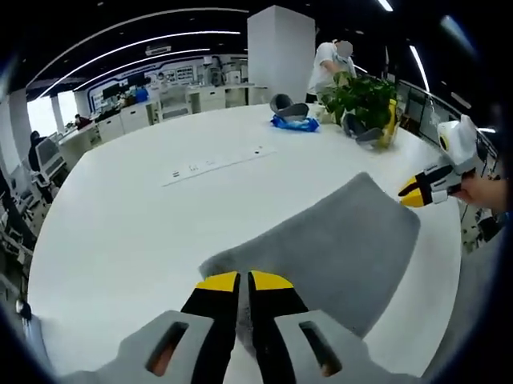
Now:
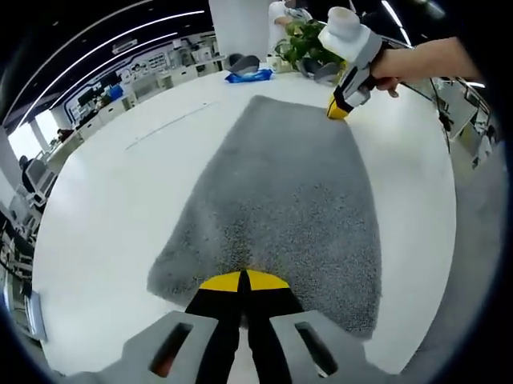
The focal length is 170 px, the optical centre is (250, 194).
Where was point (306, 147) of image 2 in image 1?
[371, 245]
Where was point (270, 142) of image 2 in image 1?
[344, 237]
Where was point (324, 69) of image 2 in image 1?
[369, 133]
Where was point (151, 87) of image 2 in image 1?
[177, 99]
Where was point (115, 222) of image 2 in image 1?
[165, 296]
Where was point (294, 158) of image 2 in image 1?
[364, 258]
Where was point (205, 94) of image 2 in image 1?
[250, 136]
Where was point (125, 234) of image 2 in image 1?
hidden
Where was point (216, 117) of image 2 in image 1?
[275, 178]
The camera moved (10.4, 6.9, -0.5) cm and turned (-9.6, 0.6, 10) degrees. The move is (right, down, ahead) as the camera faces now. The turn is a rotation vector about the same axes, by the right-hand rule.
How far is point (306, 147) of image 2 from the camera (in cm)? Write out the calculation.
In image 1: (371, 245)
Lens distortion: too large to triangulate
Depth ≈ 19.9 cm
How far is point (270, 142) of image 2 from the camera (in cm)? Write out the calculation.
In image 1: (344, 237)
Lens distortion: too large to triangulate
Depth ≈ 21.1 cm
